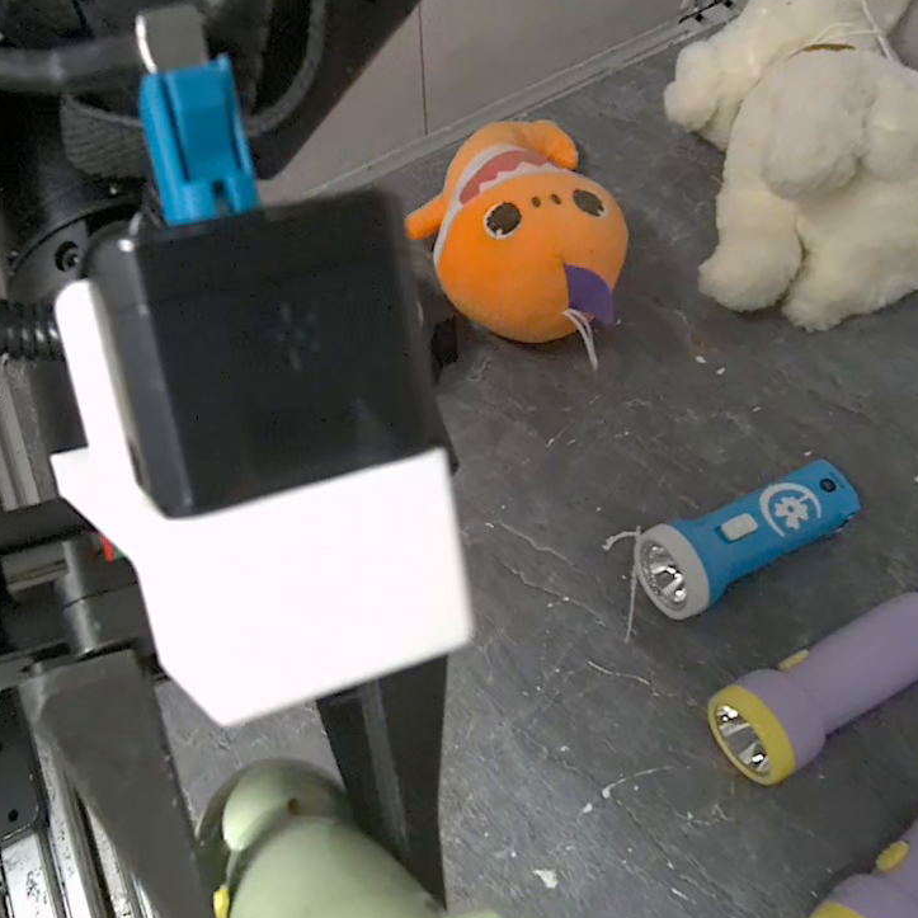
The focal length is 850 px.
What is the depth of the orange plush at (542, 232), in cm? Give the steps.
Actual size ~ 11.0 cm
Edge pixels: (449, 297), (604, 189)
Apparent size = sqrt((604 - 449)**2 + (297 - 189)**2) = 189 px
Depth = focal length * actual size / apparent size = 850 * 11.0 / 189 = 49.5 cm
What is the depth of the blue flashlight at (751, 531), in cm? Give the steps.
Actual size ~ 12.0 cm
Edge pixels: (643, 586), (849, 483)
Apparent size = sqrt((849 - 643)**2 + (586 - 483)**2) = 230 px
Depth = focal length * actual size / apparent size = 850 * 12.0 / 230 = 44.3 cm
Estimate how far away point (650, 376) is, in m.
0.549
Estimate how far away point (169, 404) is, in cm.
8.1
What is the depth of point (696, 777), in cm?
43.2
